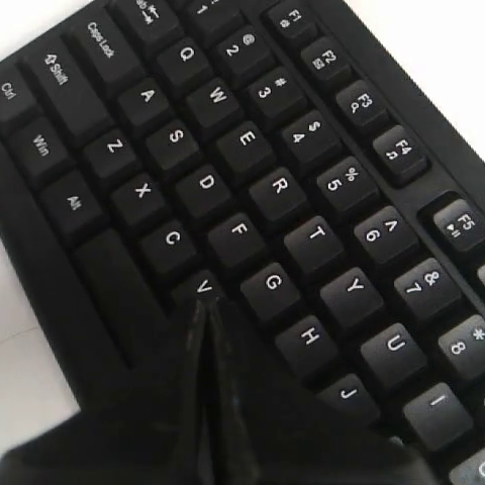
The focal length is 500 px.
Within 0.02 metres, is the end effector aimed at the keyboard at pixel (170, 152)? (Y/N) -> N
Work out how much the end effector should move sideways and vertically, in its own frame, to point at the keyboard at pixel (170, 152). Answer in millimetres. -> left by 10 millimetres, up by 38 millimetres
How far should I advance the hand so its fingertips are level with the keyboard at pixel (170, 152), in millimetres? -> 63 millimetres
